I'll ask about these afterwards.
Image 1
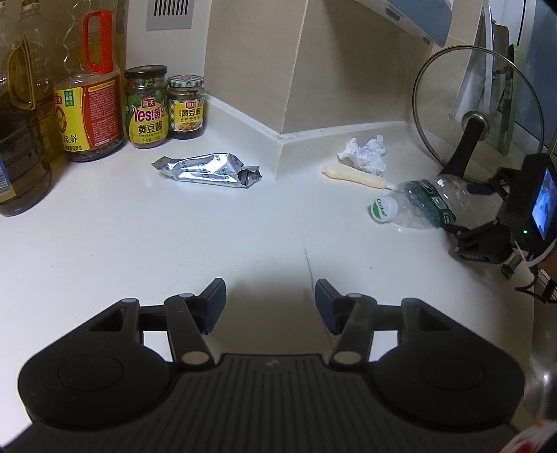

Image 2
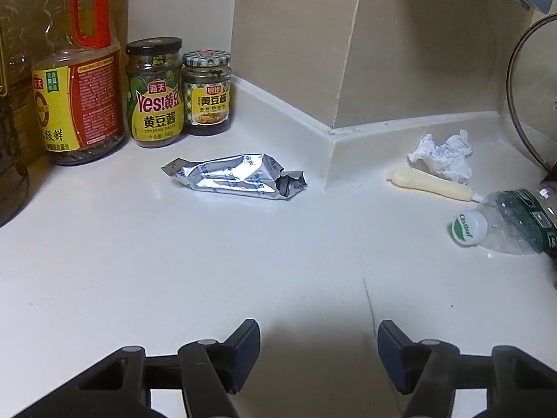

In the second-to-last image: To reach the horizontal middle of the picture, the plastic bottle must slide left.
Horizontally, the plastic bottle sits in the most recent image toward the right.
